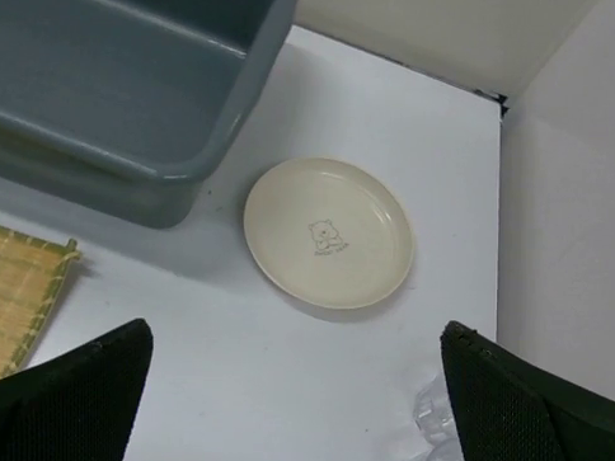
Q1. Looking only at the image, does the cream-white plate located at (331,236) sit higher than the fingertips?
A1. yes

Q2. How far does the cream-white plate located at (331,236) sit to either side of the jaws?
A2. 2.2 cm to the right

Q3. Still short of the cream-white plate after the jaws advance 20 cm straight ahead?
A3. yes

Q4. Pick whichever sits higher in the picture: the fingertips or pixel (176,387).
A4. the fingertips

